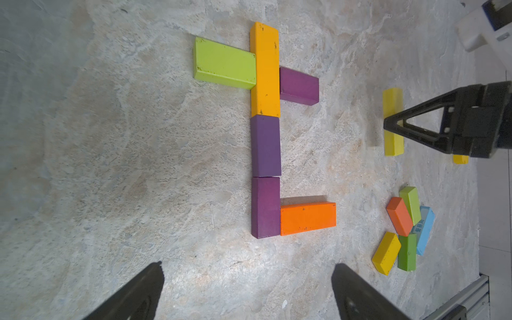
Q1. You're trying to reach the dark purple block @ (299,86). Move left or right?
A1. Confirmed: right.

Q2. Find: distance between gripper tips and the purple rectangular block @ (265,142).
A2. Looks like 11.9 centimetres.

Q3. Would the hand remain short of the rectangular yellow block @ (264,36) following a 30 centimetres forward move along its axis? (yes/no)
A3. no

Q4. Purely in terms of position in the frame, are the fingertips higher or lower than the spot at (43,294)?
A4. The fingertips are higher in the frame.

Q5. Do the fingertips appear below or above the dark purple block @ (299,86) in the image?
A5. The fingertips appear below the dark purple block @ (299,86) in the image.

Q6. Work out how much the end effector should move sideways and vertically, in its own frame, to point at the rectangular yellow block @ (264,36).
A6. Go 1.6 centimetres to the right and 11.9 centimetres up.

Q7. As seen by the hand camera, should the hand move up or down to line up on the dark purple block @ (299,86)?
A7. The gripper should go up.

